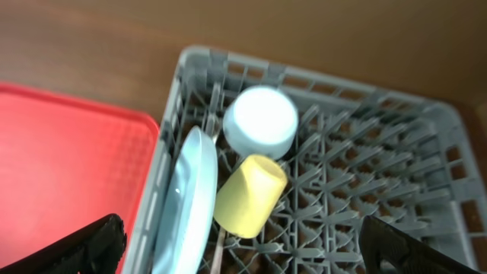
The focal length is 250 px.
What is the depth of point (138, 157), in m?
0.39
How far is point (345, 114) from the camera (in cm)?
39.3
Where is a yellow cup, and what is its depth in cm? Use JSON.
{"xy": [249, 193], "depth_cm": 28.3}
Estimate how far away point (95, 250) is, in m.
0.08
